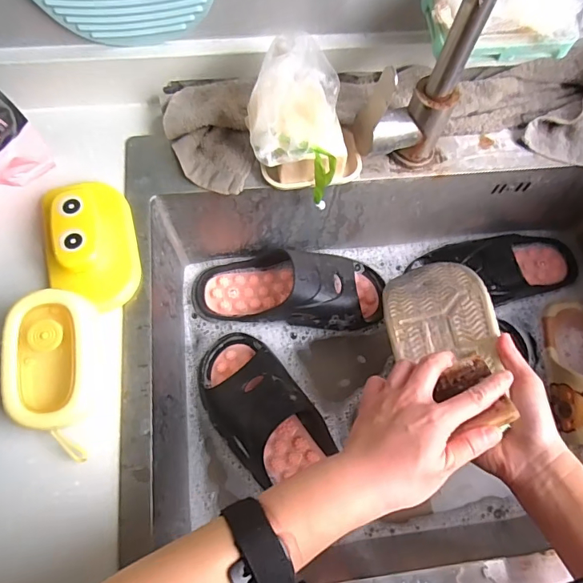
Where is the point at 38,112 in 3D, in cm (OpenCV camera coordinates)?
(-26.9, -19.0, 47.2)

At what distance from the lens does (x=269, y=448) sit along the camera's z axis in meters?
0.492

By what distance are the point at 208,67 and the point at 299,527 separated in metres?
0.434

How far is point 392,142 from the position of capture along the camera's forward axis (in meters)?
0.421

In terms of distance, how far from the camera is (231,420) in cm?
48.0

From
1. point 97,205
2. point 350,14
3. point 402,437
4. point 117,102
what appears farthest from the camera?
point 117,102

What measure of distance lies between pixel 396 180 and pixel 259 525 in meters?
0.353

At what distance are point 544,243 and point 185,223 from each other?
47.7cm

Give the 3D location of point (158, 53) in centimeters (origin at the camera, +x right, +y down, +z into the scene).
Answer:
(-13.2, -23.7, 44.4)

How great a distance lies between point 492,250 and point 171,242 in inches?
15.28

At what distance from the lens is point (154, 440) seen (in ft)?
1.190

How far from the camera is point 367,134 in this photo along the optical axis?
423 mm

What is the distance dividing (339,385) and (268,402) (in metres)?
0.101

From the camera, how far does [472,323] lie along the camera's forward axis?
425 millimetres

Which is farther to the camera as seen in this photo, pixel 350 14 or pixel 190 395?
pixel 190 395

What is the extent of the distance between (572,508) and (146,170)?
1.504ft

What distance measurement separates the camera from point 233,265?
0.577 m

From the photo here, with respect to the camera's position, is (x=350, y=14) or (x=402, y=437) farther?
(x=350, y=14)

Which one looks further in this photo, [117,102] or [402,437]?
[117,102]

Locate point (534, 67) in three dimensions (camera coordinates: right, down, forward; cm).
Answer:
(26.8, -24.7, 49.2)

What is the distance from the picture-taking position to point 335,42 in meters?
0.450

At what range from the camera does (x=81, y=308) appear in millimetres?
348

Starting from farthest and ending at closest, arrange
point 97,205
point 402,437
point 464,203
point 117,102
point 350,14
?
point 464,203
point 117,102
point 350,14
point 97,205
point 402,437
